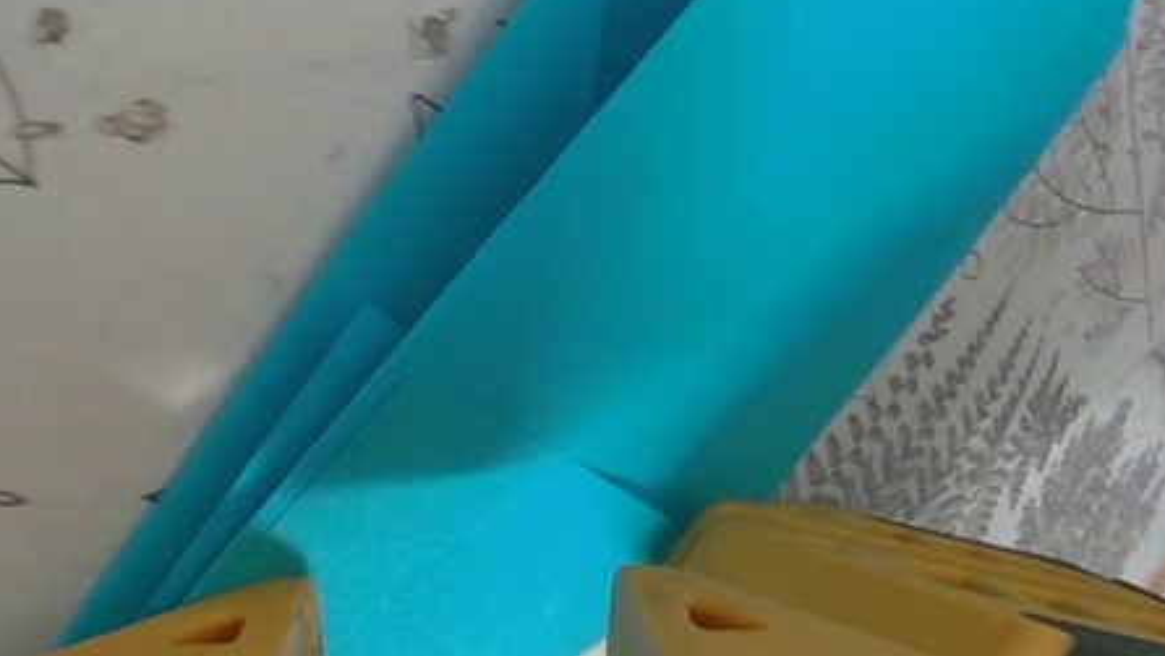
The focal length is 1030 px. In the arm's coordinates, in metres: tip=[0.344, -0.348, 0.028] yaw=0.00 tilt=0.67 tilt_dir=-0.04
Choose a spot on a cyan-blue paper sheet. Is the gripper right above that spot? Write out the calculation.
Cyan-blue paper sheet: at (782, 79)
Spot straight below the gripper: (382, 543)
Gap right in the picture ≈ 0.053 m
Gap up in the picture ≈ 0.037 m
Picture right, in the arm's axes = (cos(yaw), sin(yaw)) = (cos(0.00), sin(0.00)) = (1.000, 0.000)
Picture up, in the arm's axes = (-sin(yaw), cos(yaw)) = (0.000, 1.000)
Move = gap right · picture right + gap up · picture up = 0.053 · (1.000, 0.000) + 0.037 · (0.000, 1.000) = (0.053, 0.037) m
Goal = tip + move = (0.344, -0.348) + (0.053, 0.037) = (0.397, -0.311) m
Distance to move = √(0.053² + 0.037²) = 0.065 m
Lined up (within 0.02 m)? 0.065 ≥ 0.02, so no
